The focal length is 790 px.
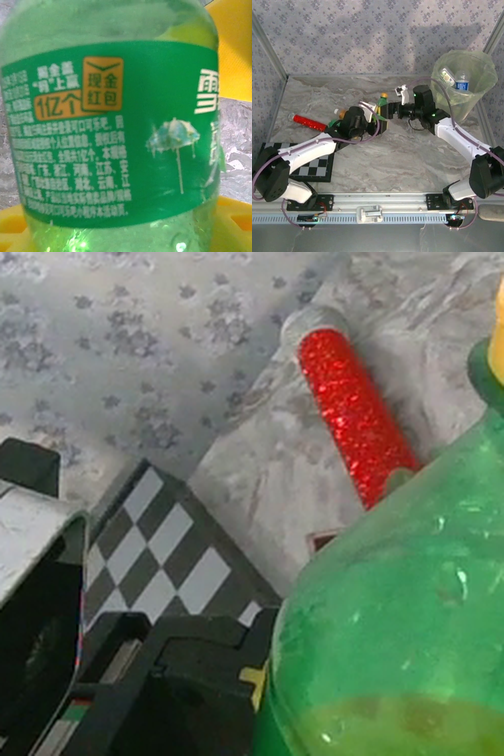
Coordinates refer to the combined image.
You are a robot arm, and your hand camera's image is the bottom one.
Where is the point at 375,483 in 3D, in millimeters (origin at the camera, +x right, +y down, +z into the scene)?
(72, -12, 454)

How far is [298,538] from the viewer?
545 mm

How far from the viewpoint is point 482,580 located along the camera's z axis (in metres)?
0.083

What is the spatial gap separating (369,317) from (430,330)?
0.260ft

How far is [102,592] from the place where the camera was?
2.102 ft

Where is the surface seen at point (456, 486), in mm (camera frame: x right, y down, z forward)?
(23, -2, 88)

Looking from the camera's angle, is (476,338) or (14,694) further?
(476,338)

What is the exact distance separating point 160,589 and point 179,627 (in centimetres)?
41.0

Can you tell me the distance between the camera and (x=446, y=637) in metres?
0.084

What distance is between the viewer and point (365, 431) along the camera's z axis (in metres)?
0.482

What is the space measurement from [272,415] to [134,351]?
0.139 meters

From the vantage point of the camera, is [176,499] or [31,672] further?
[176,499]

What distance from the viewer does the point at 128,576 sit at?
0.621m

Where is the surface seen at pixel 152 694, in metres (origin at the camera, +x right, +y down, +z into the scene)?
(-0.018, 0.037, 0.159)

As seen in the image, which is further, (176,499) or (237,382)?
(237,382)

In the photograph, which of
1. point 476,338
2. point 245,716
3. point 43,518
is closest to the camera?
point 43,518

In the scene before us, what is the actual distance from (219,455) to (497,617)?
0.611m

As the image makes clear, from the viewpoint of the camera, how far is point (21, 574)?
0.101m

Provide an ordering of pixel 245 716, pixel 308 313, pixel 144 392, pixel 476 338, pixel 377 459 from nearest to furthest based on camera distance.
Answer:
1. pixel 245 716
2. pixel 377 459
3. pixel 476 338
4. pixel 308 313
5. pixel 144 392

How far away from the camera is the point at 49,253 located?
654 mm

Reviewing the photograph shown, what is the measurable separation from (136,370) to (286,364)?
0.131 metres

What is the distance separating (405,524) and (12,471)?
57 millimetres

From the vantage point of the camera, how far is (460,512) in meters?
0.087
